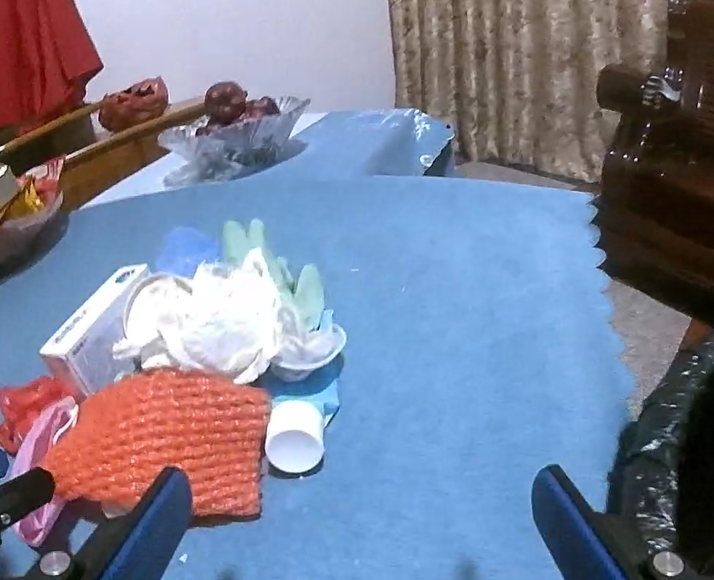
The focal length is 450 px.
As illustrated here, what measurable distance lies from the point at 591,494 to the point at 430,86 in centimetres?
249.9

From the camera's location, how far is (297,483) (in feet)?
0.66

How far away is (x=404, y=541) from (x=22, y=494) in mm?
176

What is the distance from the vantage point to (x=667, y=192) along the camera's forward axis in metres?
0.95

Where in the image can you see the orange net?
(173, 437)

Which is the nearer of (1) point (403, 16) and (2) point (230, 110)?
(2) point (230, 110)

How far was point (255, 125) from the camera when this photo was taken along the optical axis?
25.36 inches

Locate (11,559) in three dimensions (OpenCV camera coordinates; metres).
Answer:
(-0.201, 0.143, 0.160)

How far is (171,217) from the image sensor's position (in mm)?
535

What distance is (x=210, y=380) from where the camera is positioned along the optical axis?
8.14 inches

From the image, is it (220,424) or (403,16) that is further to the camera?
(403,16)

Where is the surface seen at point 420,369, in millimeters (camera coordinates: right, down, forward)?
(38, 46, 259)

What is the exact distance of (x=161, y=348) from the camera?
0.21m

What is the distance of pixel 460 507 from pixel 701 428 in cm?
14.2

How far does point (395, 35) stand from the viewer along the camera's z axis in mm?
2302

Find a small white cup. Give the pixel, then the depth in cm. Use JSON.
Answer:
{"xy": [296, 444], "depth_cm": 19.7}

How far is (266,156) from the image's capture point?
70.5 cm

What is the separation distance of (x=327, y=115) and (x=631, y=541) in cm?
109.2

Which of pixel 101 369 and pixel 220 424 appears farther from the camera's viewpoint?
pixel 101 369
